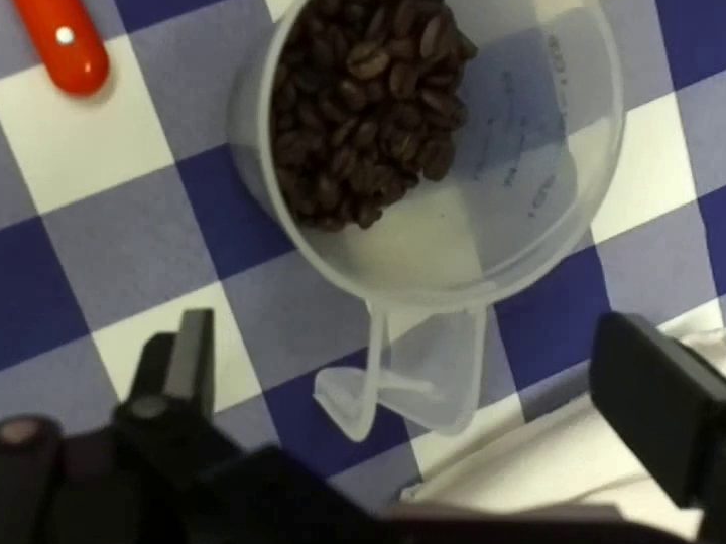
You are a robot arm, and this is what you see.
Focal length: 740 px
Depth of the surface at (194, 463) from the viewer?
A. 4.0 in B. 8.0 in
Answer: A
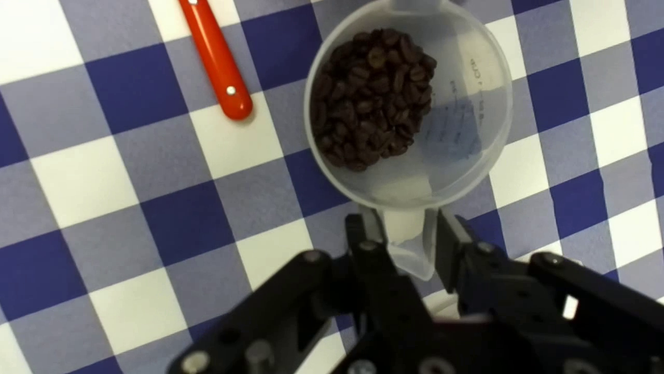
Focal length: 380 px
Depth of the surface at (337, 249) from the viewer?
A. 9.8 in B. 2.4 in C. 4.9 in
Answer: A
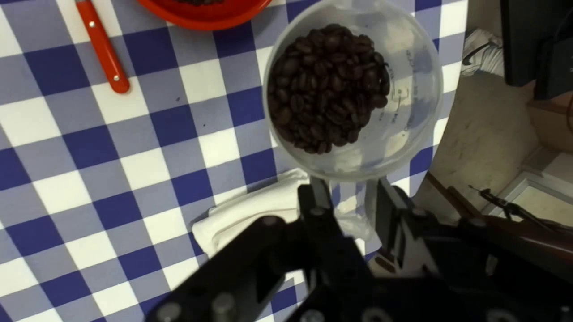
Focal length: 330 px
Depth of the surface at (447, 150) from the viewer?
A. 15.2 in B. 31.9 in C. 66.9 in D. 7.3 in
Answer: C
